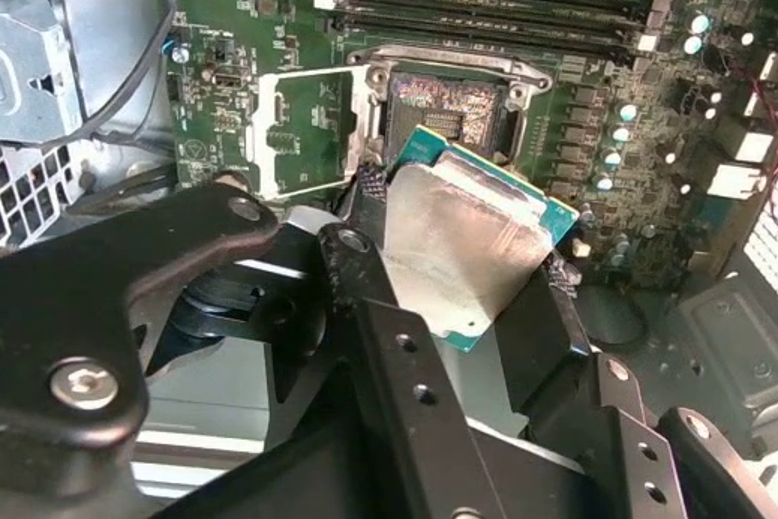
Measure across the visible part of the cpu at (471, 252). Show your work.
Real size ~ 4.0 cm
Edges: (385, 201), (524, 284)
Apparent size = sqrt((524 - 385)**2 + (284 - 201)**2) = 162 px
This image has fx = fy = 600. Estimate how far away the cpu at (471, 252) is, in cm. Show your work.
Distance from the camera = focal length * real size / apparent size = 600 * 4.0 / 162 = 14.8 cm
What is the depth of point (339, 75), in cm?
29.9
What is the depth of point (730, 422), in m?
0.262
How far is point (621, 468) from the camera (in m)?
0.084
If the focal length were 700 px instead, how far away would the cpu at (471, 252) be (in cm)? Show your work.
Distance from the camera = focal length * real size / apparent size = 700 * 4.0 / 162 = 17.3 cm
